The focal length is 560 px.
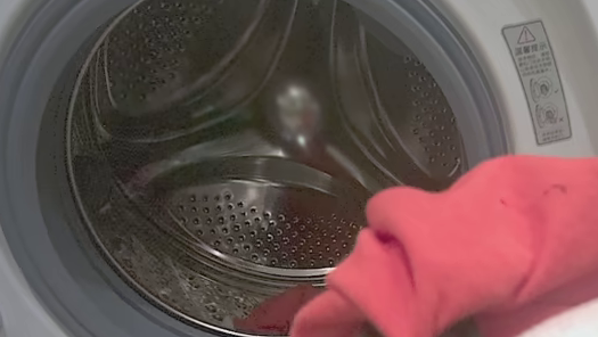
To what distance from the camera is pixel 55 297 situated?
1.377 ft

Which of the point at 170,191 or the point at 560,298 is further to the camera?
the point at 170,191

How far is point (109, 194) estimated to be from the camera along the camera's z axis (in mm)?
429

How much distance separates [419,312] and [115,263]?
1.290 feet

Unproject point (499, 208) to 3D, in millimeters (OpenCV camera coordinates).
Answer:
(36, 7, 98)

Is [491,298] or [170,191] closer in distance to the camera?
[491,298]

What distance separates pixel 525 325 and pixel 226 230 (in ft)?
1.149

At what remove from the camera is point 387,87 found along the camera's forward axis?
36.3 centimetres

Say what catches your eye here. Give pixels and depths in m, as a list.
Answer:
- clothes [509,232]: 0.095 m

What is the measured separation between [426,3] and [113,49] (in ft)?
0.620

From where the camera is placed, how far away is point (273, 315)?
1.497 ft

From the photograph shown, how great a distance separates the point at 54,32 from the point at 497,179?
31.8cm

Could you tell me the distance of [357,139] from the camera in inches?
15.22

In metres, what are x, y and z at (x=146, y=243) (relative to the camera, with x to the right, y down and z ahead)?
(-0.108, 0.055, 0.440)

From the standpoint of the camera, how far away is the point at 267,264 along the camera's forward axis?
43.1 cm

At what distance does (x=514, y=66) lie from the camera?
1.132ft

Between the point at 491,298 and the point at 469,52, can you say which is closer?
the point at 491,298

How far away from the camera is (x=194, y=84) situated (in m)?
0.394
